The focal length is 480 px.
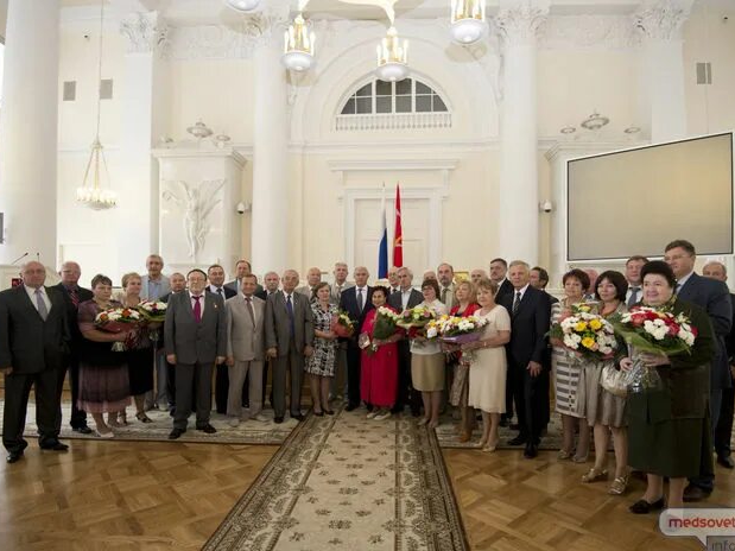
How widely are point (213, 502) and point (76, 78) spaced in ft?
36.1

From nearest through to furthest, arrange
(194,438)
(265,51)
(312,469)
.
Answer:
1. (312,469)
2. (194,438)
3. (265,51)

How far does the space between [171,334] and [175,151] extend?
5.94 meters

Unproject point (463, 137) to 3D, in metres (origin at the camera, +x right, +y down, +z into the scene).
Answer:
(1.99, -2.86, 10.01)

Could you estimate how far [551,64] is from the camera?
986cm

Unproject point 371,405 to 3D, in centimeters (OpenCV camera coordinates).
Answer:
(4, 148, 549)

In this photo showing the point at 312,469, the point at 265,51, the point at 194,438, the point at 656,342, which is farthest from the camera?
the point at 265,51

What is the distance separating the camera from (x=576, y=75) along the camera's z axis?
9817mm

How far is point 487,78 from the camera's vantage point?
9901 millimetres

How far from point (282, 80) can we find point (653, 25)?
731 cm

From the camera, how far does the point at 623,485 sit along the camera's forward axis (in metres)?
3.32

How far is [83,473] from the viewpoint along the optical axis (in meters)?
3.68

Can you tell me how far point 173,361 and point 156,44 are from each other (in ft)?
26.6

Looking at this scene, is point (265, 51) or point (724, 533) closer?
point (724, 533)

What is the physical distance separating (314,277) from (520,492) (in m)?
3.42

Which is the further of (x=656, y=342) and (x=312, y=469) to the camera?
(x=312, y=469)

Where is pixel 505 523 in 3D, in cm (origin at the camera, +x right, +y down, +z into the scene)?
(83, 149, 292)

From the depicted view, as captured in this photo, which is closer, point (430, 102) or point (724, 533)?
point (724, 533)

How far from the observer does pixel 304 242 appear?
33.4 ft

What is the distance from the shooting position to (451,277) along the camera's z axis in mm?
5927

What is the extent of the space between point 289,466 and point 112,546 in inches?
55.2

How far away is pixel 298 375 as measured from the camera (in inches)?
206

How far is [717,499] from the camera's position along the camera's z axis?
3.32 m
